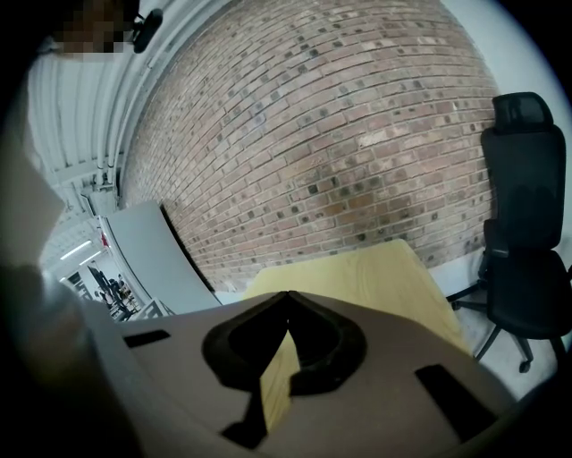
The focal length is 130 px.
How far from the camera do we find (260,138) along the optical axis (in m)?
0.573

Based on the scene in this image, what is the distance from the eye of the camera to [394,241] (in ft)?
1.253

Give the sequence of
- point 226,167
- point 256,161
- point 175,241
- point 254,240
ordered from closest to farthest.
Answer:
point 256,161
point 226,167
point 254,240
point 175,241

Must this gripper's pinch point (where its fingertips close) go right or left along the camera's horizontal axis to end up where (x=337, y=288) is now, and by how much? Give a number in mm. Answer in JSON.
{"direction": "right", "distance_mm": 145}

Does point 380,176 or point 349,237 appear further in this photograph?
point 349,237

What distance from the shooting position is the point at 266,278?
538 millimetres

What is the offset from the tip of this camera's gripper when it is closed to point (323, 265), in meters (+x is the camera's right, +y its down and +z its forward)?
(0.137, 0.095, 0.358)

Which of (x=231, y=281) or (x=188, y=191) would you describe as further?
(x=231, y=281)

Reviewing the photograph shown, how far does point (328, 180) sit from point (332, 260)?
341 mm

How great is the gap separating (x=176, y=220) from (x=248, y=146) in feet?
3.378

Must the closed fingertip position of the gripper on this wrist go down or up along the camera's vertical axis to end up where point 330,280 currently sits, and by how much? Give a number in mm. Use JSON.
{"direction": "down", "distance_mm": 116}

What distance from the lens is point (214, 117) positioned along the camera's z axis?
589 mm

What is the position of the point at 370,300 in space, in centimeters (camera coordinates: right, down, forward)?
(19.0, 17.3, 25.5)

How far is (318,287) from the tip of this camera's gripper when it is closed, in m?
0.314

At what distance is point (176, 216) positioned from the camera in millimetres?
1034

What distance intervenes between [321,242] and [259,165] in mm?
507

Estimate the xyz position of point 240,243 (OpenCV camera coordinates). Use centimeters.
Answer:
(-31.3, 13.2, 88.2)

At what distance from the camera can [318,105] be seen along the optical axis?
1.457 ft

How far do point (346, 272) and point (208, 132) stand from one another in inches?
38.14

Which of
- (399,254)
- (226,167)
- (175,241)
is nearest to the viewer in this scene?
(399,254)

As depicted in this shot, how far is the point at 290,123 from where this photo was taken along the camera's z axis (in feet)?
1.674

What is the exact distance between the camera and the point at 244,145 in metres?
0.609

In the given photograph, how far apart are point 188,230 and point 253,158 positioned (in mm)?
915

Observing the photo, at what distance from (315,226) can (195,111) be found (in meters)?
1.022

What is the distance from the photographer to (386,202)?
51.3cm

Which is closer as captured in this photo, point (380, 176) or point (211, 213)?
point (380, 176)

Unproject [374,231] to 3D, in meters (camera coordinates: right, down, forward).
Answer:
(0.420, 0.033, 0.577)
